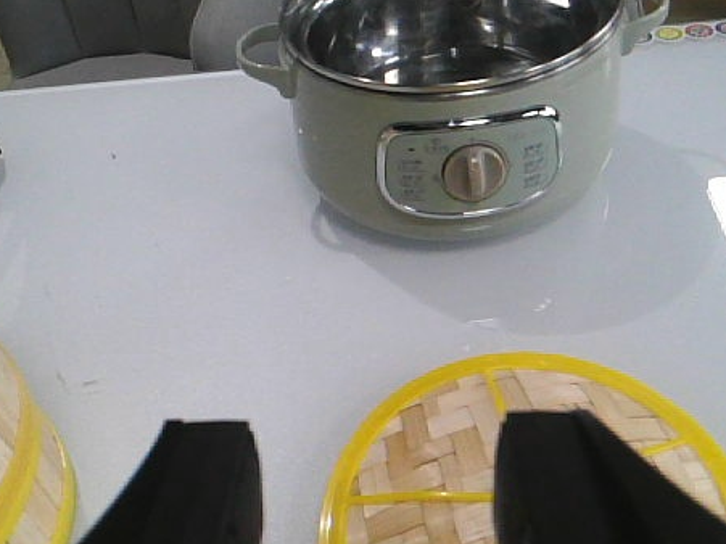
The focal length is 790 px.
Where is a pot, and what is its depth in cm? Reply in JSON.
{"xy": [472, 144], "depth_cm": 49.4}
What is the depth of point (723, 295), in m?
0.523
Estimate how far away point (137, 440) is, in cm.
49.1
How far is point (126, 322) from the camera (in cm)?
56.6
